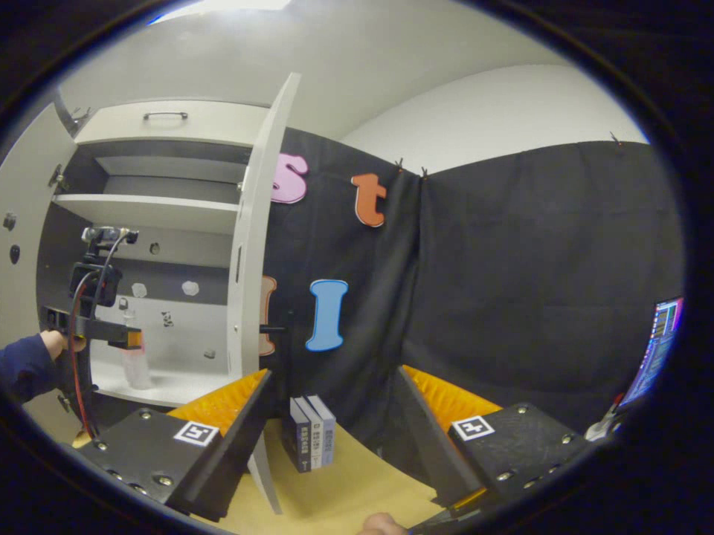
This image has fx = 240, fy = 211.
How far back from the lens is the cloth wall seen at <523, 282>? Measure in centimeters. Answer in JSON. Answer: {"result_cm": 65.9}
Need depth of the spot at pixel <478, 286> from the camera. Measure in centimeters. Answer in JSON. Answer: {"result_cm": 78.0}
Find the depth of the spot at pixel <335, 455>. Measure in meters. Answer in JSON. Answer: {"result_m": 0.610}
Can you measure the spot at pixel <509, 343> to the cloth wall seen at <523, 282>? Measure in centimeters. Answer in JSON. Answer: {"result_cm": 22.8}
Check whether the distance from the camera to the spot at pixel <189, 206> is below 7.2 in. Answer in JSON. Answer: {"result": false}
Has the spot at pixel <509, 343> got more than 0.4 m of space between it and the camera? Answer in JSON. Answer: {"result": true}
